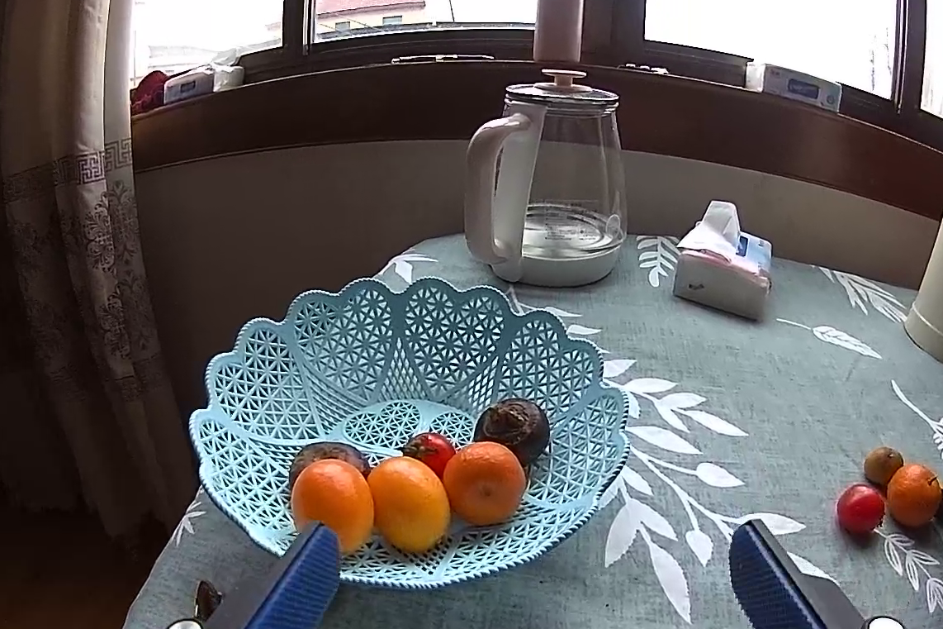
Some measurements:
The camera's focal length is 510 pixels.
From the camera's view, to catch the soft tissue pack before it topples sideways into the small kiwi-like fruit located at x=882, y=463, put the support on its right or left side?
=> Right.
Which way should the soft tissue pack slide to reach the nearer side edge of the photo, left or right?
=> Right.
If a sonar at the camera pinged, whose echo would come back last, the orange located at x=483, y=478 or the soft tissue pack?
=> The soft tissue pack.
Along the camera's left-right direction, which way would the orange located at x=483, y=478 have to move to get farther from the small kiwi-like fruit located at x=882, y=463: left or right?
=> Left.
